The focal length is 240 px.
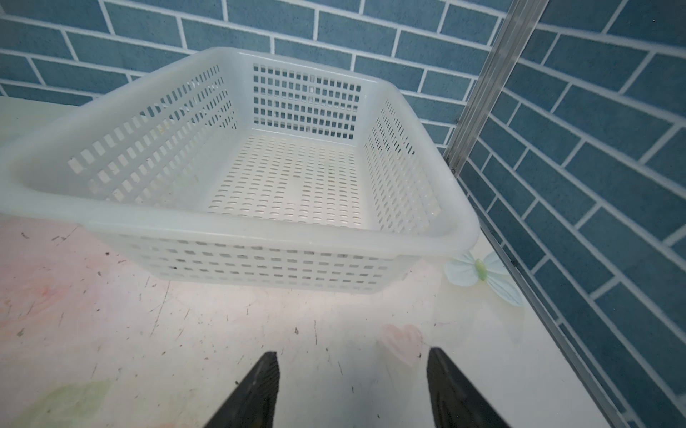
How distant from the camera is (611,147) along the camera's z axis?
273 millimetres

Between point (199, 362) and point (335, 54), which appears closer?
point (199, 362)

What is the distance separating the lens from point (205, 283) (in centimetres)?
20.4

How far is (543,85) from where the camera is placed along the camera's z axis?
35.5cm

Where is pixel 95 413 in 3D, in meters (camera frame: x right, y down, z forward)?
(-0.147, 0.102, 0.139)

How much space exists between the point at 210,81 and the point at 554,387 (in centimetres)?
45.4

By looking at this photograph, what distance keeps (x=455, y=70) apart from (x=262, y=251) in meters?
0.445

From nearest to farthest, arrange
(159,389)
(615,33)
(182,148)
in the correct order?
(159,389) → (182,148) → (615,33)

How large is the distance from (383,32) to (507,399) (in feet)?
1.486

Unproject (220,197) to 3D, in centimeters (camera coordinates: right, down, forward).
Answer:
(-14.9, -2.8, 27.9)

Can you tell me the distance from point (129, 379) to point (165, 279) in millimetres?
68

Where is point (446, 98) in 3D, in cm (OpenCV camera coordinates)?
(18.0, -21.9, 44.8)

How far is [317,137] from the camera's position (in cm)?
37.5

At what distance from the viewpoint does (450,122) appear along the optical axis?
0.478 metres

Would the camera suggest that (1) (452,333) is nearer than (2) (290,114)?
Yes

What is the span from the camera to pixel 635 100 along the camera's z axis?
255 millimetres

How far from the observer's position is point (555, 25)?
34.5 cm

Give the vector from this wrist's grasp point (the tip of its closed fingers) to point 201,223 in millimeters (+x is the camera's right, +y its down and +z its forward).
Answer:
(-75, -51, 29)

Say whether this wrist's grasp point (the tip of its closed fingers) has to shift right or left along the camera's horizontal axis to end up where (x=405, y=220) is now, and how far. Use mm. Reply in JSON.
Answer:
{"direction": "right", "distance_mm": 54}

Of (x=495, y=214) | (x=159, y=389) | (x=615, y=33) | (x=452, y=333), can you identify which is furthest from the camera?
(x=495, y=214)

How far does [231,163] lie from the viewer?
0.330 meters

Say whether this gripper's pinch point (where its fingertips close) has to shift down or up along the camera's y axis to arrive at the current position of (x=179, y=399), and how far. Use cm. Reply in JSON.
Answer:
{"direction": "down", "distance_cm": 5.2}

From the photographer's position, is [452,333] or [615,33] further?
[615,33]

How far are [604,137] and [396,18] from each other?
31.1 cm

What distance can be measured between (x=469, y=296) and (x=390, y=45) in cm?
36.8

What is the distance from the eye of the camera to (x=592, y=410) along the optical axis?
0.197m

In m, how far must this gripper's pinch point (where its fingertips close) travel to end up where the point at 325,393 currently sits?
0.096
